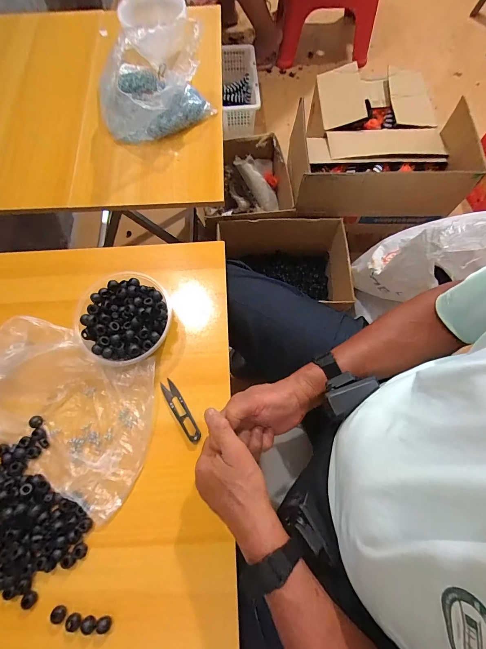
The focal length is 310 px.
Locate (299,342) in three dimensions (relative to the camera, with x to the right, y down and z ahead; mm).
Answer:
(100, 33, 548)

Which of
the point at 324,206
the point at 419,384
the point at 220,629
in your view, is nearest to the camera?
the point at 419,384

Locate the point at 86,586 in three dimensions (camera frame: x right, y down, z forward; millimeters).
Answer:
(-205, 344, 401)

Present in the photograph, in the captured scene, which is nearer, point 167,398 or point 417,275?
point 167,398

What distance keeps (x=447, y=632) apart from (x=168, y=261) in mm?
541

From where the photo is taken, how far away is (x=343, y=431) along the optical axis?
34.7 cm

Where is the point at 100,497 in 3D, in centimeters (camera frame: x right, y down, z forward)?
(-19.7, 24.0, 42.3)

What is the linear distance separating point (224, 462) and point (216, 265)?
0.330 meters

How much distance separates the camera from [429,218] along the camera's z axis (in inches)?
35.67

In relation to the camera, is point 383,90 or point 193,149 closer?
point 193,149

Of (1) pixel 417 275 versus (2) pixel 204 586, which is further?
(1) pixel 417 275

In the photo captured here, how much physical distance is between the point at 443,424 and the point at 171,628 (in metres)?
0.417

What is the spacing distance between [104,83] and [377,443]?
2.398ft

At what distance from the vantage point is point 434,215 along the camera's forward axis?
899mm

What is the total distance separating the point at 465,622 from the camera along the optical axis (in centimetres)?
19.3

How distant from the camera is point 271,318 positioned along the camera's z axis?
0.547 metres

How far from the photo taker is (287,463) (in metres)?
0.557

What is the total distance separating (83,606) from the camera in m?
0.394

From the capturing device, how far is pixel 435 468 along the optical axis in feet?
0.763

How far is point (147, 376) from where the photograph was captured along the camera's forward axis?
0.472 meters

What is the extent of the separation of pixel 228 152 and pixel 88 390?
836 mm

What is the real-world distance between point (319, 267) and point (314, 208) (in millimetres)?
222

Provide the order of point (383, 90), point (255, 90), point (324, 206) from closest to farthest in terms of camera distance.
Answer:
point (324, 206) < point (383, 90) < point (255, 90)
